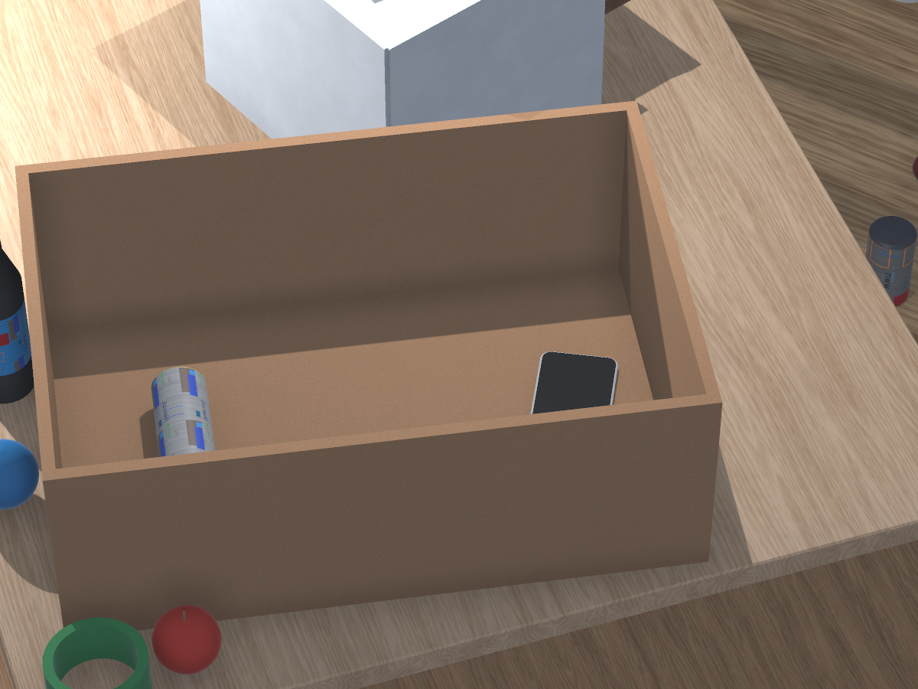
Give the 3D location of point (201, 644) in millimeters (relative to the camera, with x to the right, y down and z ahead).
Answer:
(-230, 268, 2902)

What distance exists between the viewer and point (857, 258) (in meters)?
3.304

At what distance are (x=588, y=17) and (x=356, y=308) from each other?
1.266 feet

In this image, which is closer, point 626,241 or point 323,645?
point 323,645

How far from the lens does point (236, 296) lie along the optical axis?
323.4cm

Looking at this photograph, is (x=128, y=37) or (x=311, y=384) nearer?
(x=311, y=384)

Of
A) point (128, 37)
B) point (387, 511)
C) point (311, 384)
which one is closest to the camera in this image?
point (387, 511)

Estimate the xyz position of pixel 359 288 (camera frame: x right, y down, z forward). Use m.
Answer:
(-0.100, -0.056, 3.252)

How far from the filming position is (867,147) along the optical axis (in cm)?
443.8

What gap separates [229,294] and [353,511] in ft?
1.341

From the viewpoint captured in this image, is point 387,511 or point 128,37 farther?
point 128,37

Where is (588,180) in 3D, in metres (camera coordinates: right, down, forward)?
(0.127, -0.161, 3.193)

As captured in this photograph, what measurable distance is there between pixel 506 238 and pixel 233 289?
276 mm

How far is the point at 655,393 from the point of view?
124.06 inches

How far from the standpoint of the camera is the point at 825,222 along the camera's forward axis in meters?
3.340

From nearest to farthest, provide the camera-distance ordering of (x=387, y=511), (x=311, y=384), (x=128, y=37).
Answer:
(x=387, y=511), (x=311, y=384), (x=128, y=37)

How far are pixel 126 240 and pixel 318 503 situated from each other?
41.4cm

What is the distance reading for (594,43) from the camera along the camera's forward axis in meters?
3.353

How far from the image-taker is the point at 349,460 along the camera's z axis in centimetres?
284.9

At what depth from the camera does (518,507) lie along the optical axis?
2.931 metres

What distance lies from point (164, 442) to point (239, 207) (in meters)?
0.248

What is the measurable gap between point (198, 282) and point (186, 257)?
0.038m

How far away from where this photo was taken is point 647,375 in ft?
10.447
